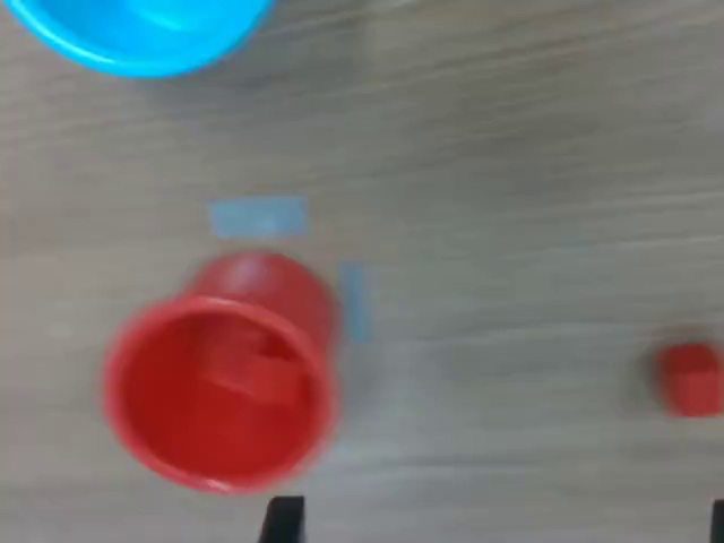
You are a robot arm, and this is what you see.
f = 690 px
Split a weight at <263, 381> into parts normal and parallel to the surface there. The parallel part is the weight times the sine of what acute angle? roughly 34°
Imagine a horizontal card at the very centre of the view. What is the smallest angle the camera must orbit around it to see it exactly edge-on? roughly 65°
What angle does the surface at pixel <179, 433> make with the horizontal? roughly 85°
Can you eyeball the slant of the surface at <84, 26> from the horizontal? roughly 90°
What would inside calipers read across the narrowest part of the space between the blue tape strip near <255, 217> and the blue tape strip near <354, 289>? roughly 2cm
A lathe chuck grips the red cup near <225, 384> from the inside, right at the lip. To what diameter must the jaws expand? roughly 9cm
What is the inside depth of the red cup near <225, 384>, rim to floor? roughly 7cm
